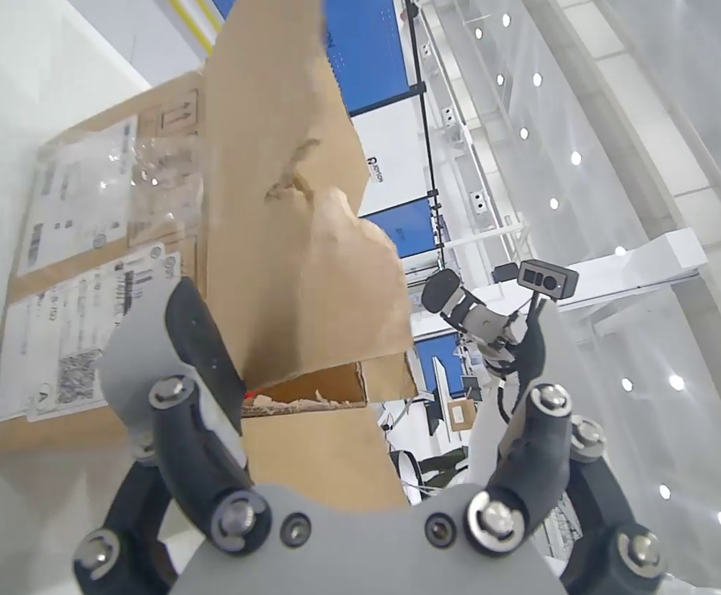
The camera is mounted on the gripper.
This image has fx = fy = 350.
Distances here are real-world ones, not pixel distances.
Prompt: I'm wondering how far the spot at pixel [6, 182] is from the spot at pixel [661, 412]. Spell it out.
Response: Seven hundred centimetres.

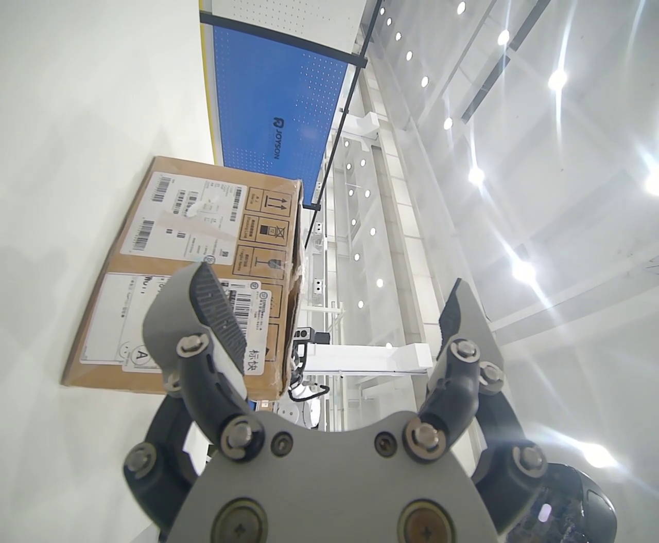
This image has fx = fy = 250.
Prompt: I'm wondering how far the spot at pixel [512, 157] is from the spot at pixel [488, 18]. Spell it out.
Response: Three hundred thirteen centimetres.

